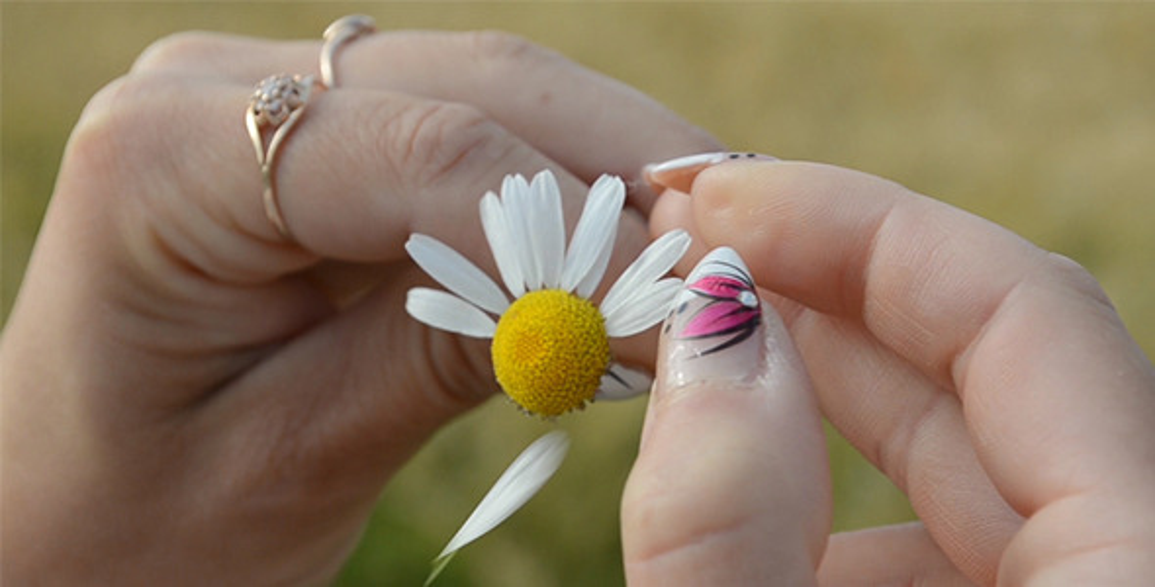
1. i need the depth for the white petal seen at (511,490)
200 mm.
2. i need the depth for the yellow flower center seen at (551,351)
199 mm.
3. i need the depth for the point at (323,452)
255 mm.
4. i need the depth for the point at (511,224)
207 mm.
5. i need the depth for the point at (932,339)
183 mm.
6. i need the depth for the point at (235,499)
252 mm.
